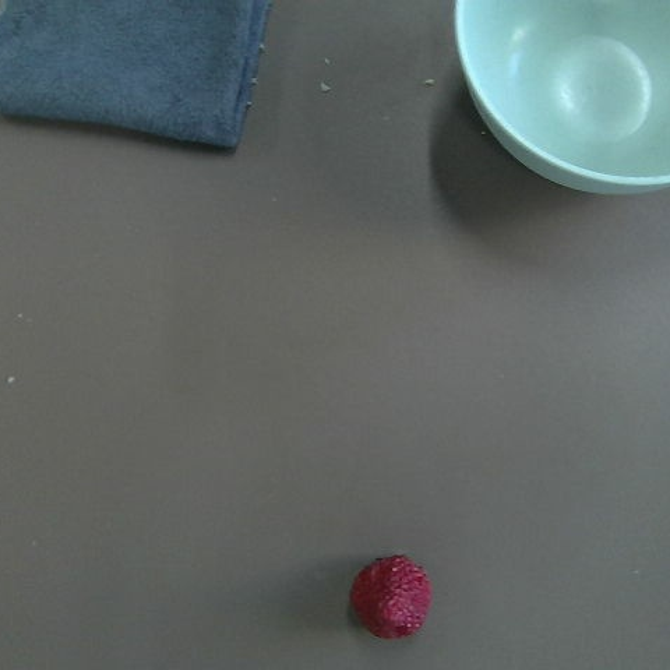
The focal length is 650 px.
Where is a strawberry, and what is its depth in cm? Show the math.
Position in the image: (391, 589)
Opposite edges: (351, 596), (430, 596)
Apparent size = 430 - 351 = 79 px
Physical size ~ 3.1 cm
Depth = focal length * physical size / apparent size = 650 * 3.1 / 79 = 25.5 cm
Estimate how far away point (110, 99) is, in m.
0.29
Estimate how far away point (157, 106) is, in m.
0.29
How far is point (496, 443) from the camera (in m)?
0.28
